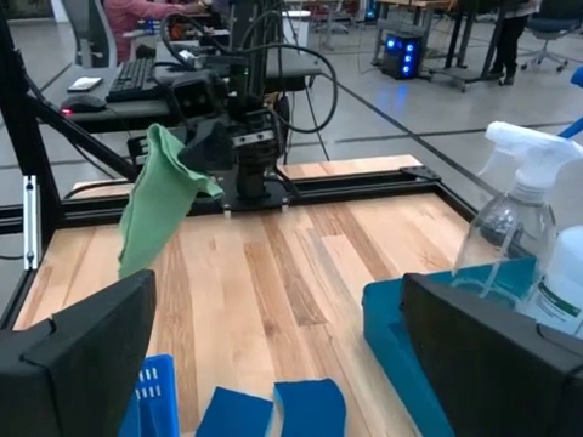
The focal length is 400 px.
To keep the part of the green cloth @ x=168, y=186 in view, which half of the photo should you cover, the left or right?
right
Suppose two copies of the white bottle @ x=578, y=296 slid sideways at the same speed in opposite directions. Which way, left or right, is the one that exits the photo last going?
left
